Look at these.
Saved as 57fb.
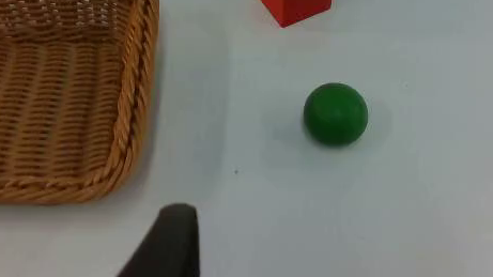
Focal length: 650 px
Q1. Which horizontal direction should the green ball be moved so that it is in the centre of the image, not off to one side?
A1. left

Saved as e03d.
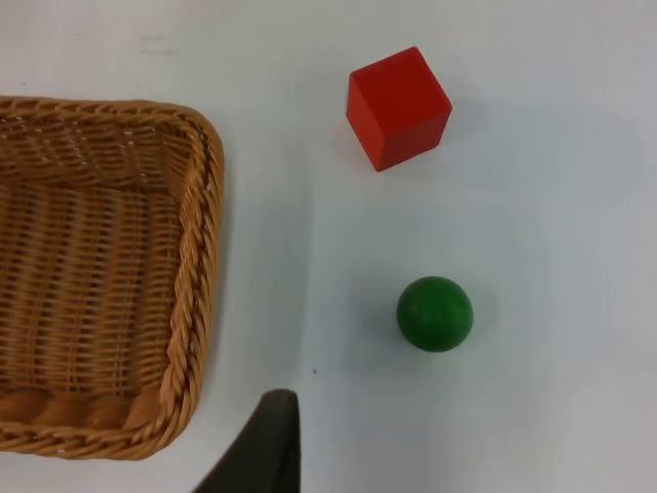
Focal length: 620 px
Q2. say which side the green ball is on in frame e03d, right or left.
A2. right

